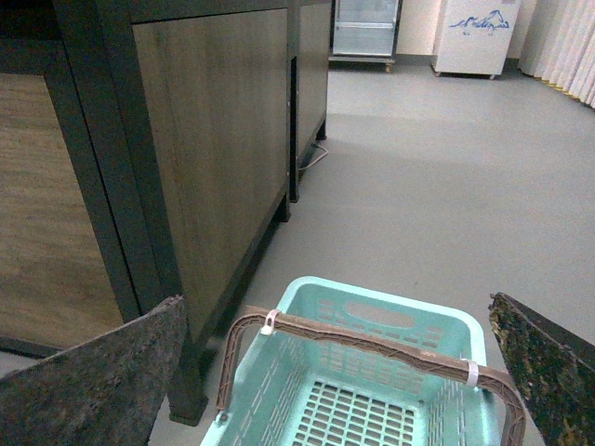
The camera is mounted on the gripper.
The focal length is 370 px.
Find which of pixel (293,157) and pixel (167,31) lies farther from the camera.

Pixel (293,157).

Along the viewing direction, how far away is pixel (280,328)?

37.4 cm.

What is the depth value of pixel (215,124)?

51.8 cm.

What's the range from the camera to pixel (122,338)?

7.3 cm.

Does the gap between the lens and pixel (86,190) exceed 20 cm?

Yes.

